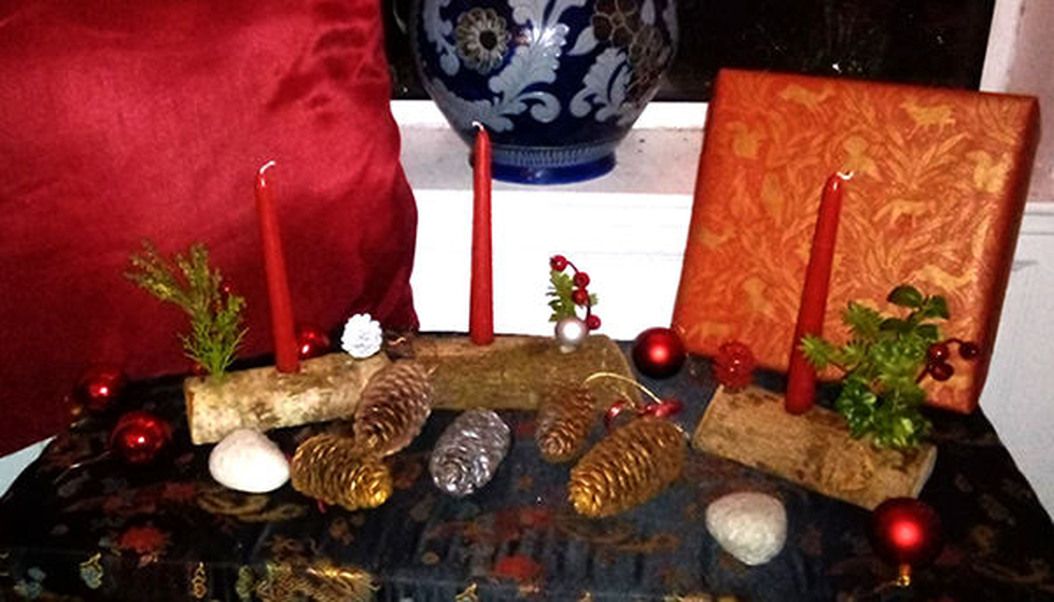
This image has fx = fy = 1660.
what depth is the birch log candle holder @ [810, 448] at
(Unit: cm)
approx. 117.5 cm
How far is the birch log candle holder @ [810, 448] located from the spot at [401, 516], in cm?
approx. 29.3 cm
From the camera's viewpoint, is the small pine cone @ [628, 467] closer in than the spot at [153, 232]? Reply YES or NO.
YES
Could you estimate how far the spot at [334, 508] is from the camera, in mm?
approx. 1170 mm
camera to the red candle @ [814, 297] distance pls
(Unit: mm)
approx. 1139 mm
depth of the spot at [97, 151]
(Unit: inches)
approx. 51.1 in
